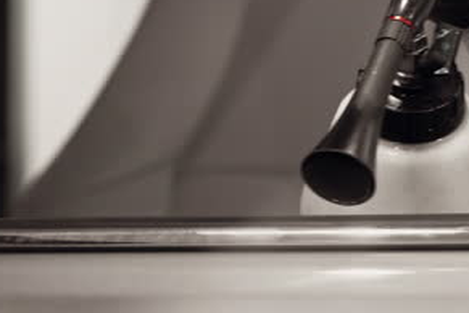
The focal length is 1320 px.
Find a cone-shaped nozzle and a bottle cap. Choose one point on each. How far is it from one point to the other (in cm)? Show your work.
Cone-shaped nozzle: pixel (345, 157), depth ≈ 56.3 cm
Bottle cap: pixel (424, 108), depth ≈ 69.0 cm
Gap in the image plane ≈ 4.5 cm
Depth gap = 69.0 - 56.3 = 12.7 cm
Total distance = √(gap in the image plane² + depth gap²) = √(4.5² + 12.7²) = 13.5 cm
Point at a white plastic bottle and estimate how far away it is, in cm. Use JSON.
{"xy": [432, 175], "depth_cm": 69.0}
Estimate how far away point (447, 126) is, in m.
0.697
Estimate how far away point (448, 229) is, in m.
0.624
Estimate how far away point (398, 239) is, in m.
0.622
